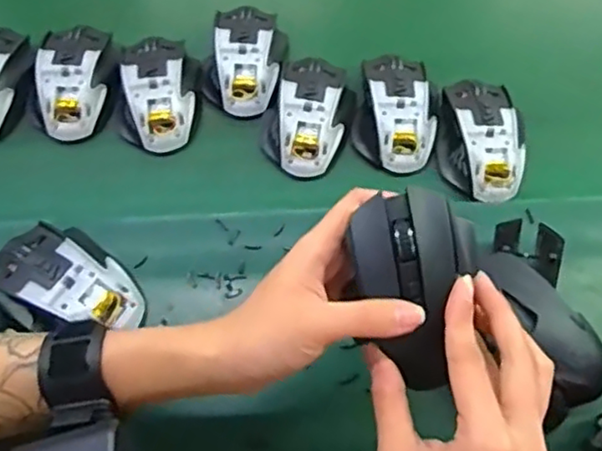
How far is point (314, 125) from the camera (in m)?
0.542
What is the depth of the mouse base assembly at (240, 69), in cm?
58.7
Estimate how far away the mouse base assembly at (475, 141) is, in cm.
55.4
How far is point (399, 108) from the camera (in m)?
0.549
